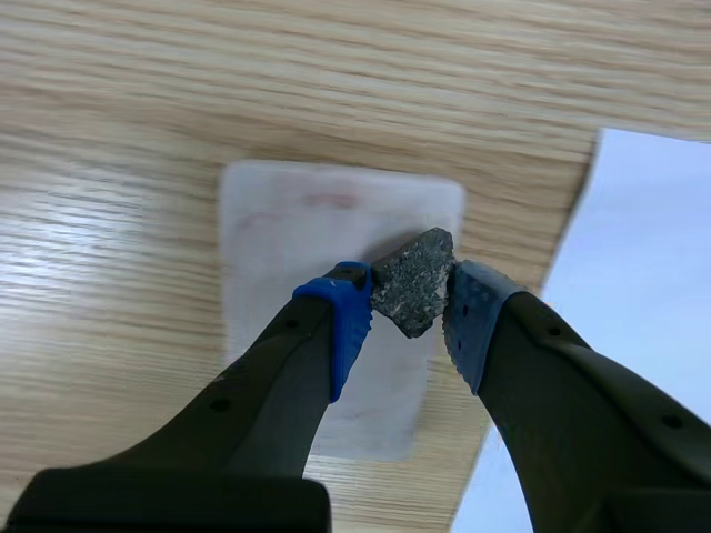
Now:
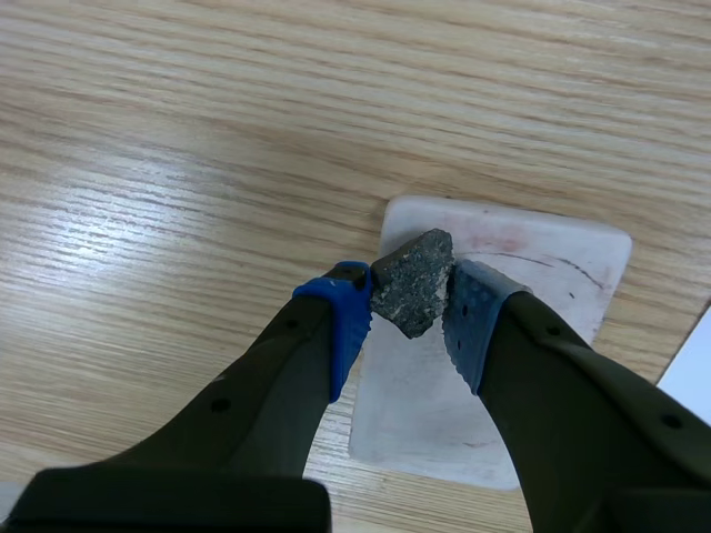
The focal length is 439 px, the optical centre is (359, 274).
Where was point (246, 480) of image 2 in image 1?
on the gripper
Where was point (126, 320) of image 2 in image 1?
out of view
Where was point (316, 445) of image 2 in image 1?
hidden
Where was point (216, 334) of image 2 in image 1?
[98, 328]
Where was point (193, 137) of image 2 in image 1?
[45, 117]
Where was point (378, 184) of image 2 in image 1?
[239, 160]
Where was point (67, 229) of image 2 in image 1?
out of view
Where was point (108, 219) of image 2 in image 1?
out of view
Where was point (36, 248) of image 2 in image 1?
out of view
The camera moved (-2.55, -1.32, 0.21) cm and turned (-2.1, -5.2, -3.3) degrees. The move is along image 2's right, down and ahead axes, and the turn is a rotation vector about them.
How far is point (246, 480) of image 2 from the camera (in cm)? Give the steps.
In image 1: it moves with the camera, so can't triangulate
Depth ≈ 4.9 cm
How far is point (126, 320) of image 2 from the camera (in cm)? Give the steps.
In image 1: out of view, so can't triangulate
Depth ≈ 15.7 cm
